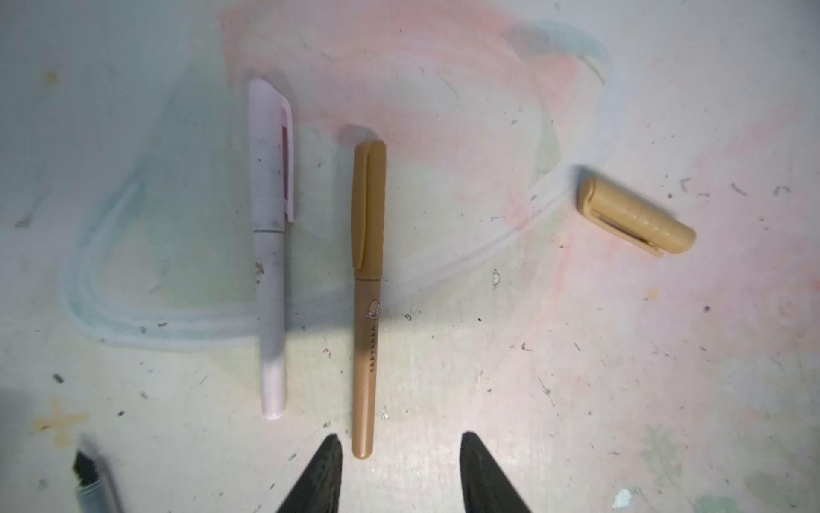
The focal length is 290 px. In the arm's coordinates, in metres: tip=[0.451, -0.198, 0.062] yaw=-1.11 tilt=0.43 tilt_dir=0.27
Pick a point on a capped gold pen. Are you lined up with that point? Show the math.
Capped gold pen: at (368, 288)
Where the gripper would land: (387, 385)
Error right in the picture ≈ -0.010 m
Error up in the picture ≈ 0.045 m
Picture right, in the arm's axes = (cos(yaw), sin(yaw)) = (cos(-1.11), sin(-1.11)) = (0.445, -0.896)
Picture up, in the arm's axes = (-sin(yaw), cos(yaw)) = (0.896, 0.445)
Move = error right × picture right + error up × picture up = -0.010 × (0.445, -0.896) + 0.045 × (0.896, 0.445) = (0.036, 0.029) m
New position = tip + move = (0.451, -0.198) + (0.036, 0.029) = (0.487, -0.169) m
Length of the move = √(0.036² + 0.029²) = 0.046 m
Lined up (within 0.02 m)? 0.046 ≥ 0.02, so no
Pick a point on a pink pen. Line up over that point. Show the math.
Pink pen: at (271, 249)
Where the gripper would land: (387, 385)
Error right in the picture ≈ -0.052 m
Error up in the picture ≈ 0.062 m
Picture right, in the arm's axes = (cos(yaw), sin(yaw)) = (cos(-1.11), sin(-1.11)) = (0.445, -0.896)
Picture up, in the arm's axes = (-sin(yaw), cos(yaw)) = (0.896, 0.445)
Move = error right × picture right + error up × picture up = -0.052 × (0.445, -0.896) + 0.062 × (0.896, 0.445) = (0.032, 0.074) m
New position = tip + move = (0.451, -0.198) + (0.032, 0.074) = (0.483, -0.124) m
Length of the move = √(0.032² + 0.074²) = 0.081 m
Already lined up (within 0.02 m)? 0.081 ≥ 0.02, so no
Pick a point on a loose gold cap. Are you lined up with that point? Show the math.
Loose gold cap: at (636, 215)
Where the gripper would land: (387, 385)
Error right in the picture ≈ 0.116 m
Error up in the picture ≈ 0.078 m
Picture right, in the arm's axes = (cos(yaw), sin(yaw)) = (cos(-1.11), sin(-1.11)) = (0.445, -0.896)
Picture up, in the arm's axes = (-sin(yaw), cos(yaw)) = (0.896, 0.445)
Move = error right × picture right + error up × picture up = 0.116 × (0.445, -0.896) + 0.078 × (0.896, 0.445) = (0.122, -0.069) m
New position = tip + move = (0.451, -0.198) + (0.122, -0.069) = (0.573, -0.267) m
Length of the move = √(0.122² + (-0.069)²) = 0.140 m
Lined up (within 0.02 m)? 0.140 ≥ 0.02, so no
